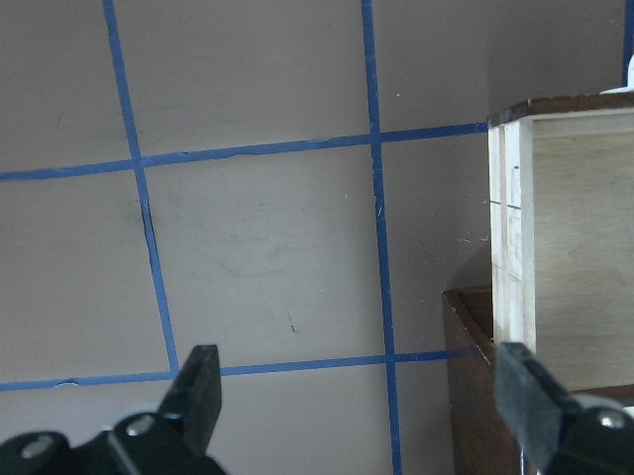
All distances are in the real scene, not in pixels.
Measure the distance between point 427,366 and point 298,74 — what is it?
13.15 inches

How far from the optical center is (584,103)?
0.875 ft

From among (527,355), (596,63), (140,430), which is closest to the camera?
(140,430)

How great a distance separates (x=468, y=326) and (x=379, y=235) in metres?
0.13

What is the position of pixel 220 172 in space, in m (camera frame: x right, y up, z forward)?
(-0.105, 0.064, 0.465)

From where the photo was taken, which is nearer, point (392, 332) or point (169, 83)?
point (169, 83)

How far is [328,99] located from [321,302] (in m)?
0.21

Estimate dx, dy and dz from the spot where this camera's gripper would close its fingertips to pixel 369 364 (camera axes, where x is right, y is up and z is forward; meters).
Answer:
(0.038, -0.102, 0.349)

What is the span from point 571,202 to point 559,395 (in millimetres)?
274

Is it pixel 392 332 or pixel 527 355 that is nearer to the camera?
pixel 527 355

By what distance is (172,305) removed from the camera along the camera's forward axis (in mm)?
499

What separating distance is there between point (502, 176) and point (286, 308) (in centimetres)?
26.6

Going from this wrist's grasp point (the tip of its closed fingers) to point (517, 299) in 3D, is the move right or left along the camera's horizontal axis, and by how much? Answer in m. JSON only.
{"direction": "right", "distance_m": 0.119}

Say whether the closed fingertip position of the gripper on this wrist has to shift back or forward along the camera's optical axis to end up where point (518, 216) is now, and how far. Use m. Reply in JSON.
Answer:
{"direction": "forward", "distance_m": 0.140}

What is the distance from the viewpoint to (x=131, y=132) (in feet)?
1.50

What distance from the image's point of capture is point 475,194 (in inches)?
18.24

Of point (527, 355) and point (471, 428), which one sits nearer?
point (527, 355)

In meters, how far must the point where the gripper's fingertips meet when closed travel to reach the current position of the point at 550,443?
0.08

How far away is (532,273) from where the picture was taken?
0.981 feet

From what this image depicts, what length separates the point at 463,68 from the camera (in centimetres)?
43.7

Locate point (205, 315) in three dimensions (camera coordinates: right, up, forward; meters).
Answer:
(-0.129, -0.085, 0.500)

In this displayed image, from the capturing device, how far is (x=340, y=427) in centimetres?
52.8

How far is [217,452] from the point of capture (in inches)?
21.26

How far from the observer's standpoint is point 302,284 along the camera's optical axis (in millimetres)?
490

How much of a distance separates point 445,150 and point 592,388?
242 mm

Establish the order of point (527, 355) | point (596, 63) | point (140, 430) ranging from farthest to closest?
point (596, 63)
point (527, 355)
point (140, 430)

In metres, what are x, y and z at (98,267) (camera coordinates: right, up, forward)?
(-0.240, -0.033, 0.491)
